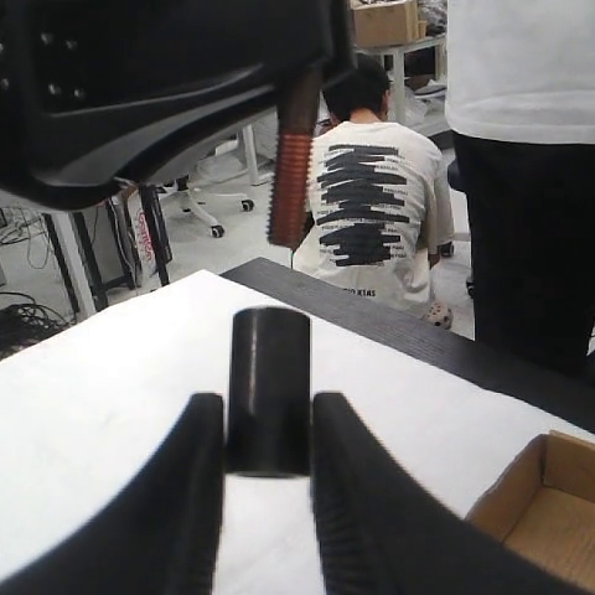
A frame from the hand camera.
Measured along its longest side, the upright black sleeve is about 3 cm.
